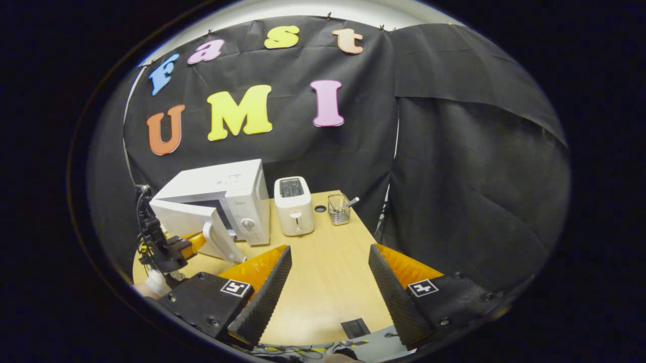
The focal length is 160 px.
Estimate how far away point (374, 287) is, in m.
0.344
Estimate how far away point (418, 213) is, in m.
0.829
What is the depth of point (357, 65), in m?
0.667
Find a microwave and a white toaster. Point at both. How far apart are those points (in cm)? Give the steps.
Microwave: at (212, 200), depth ≈ 39.2 cm
White toaster: at (292, 197), depth ≈ 52.6 cm
Difference in the image plane ≈ 22.8 cm
Depth difference = 52.6 - 39.2 = 13.4 cm
Total distance = √(difference in the image plane² + depth difference²) = √(22.8² + 13.4²) = 26.4 cm
